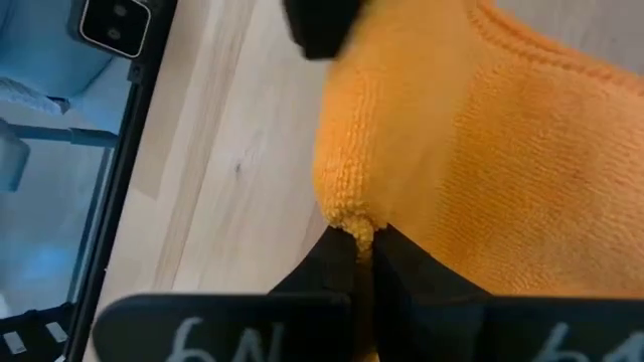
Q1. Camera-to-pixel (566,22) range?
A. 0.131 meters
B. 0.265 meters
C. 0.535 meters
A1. A. 0.131 meters

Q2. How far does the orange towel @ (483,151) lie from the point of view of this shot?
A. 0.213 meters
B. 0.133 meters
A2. B. 0.133 meters

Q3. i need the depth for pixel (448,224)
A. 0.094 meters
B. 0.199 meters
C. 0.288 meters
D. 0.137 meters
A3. D. 0.137 meters

